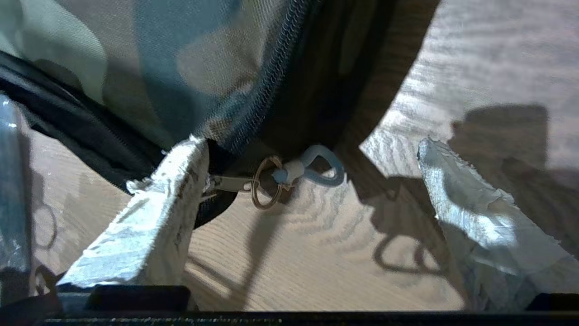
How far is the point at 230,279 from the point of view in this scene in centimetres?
35.8

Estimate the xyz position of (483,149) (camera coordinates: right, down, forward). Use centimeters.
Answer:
(15.7, -1.2, 23.5)

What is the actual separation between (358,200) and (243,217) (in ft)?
0.448

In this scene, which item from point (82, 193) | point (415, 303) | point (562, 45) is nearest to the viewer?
point (562, 45)

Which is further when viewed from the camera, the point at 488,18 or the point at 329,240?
the point at 329,240

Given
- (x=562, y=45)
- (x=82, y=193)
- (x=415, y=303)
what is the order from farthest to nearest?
(x=82, y=193), (x=415, y=303), (x=562, y=45)

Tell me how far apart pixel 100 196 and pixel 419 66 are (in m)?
0.467

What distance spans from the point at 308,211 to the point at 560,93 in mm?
227

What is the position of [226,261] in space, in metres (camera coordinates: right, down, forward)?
(-0.078, 0.118, 0.357)

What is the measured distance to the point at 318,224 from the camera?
0.992ft

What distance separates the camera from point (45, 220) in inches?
20.44

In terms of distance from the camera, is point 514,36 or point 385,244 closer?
point 514,36

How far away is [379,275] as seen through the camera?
0.283 metres

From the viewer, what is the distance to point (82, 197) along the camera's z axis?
1.524ft

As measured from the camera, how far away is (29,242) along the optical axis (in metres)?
0.553

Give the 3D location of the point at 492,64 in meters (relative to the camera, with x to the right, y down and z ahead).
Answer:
(0.158, -0.078, 0.226)

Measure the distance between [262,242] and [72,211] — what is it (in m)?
0.362

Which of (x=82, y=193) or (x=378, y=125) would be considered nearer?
(x=378, y=125)

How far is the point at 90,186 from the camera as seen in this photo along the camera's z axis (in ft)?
1.484

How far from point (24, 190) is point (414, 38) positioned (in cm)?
67.8

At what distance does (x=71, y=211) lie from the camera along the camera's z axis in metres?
0.481

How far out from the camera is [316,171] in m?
0.283

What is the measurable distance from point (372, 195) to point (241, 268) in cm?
18.2
